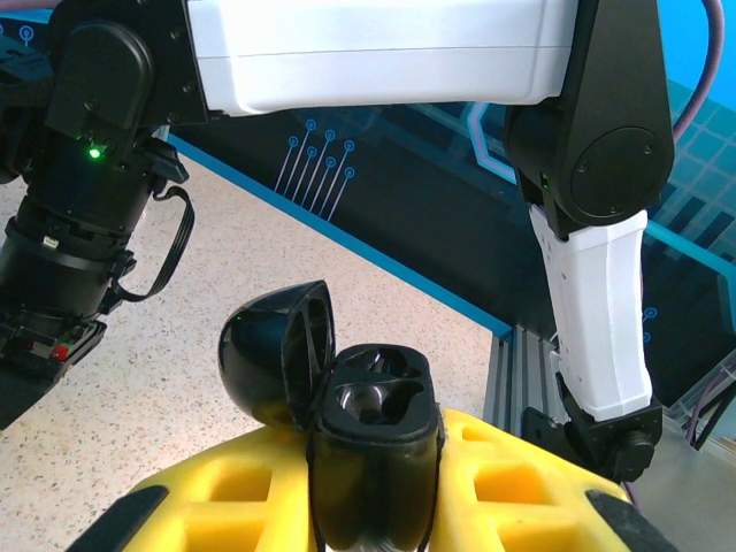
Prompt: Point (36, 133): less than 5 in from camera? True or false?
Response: False.

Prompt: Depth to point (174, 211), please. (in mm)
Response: About 595 mm.

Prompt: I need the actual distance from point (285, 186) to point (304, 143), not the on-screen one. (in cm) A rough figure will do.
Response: About 9 cm.

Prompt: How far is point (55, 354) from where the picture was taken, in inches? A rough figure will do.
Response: About 9 in.

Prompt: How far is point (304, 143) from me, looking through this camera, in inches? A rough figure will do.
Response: About 30 in.

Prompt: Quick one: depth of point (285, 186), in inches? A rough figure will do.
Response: About 31 in.

